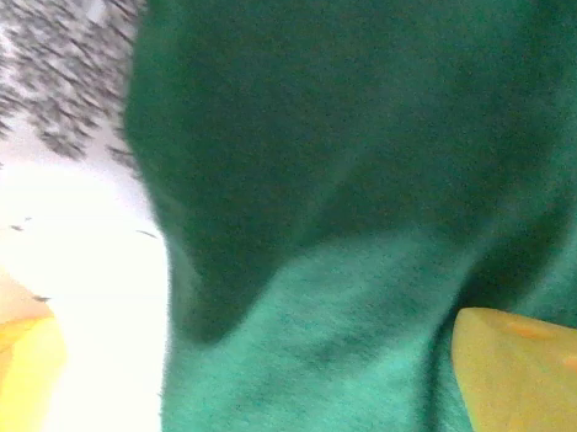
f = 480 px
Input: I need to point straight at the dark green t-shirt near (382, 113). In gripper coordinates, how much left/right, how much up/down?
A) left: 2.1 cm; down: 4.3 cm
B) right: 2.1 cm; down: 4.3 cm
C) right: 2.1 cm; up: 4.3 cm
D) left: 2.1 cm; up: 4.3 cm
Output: C
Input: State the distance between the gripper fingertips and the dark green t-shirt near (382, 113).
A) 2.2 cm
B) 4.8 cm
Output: B
